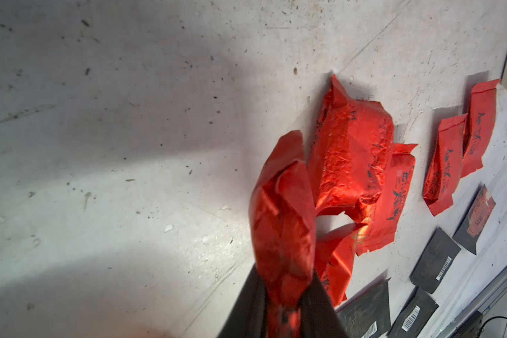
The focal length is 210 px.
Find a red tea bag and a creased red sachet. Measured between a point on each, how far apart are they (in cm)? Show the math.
Red tea bag: at (442, 178), depth ≈ 23.6 cm
Creased red sachet: at (483, 102), depth ≈ 24.8 cm
Offset across the image ≈ 9.8 cm
Depth offset = 24.8 − 23.6 = 1.2 cm
Straight-line distance = √(offset across the image² + depth offset²) = √(9.8² + 1.2²) = 9.9 cm
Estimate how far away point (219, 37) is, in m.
0.119
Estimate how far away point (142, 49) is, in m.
0.105
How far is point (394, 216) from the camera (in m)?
0.211
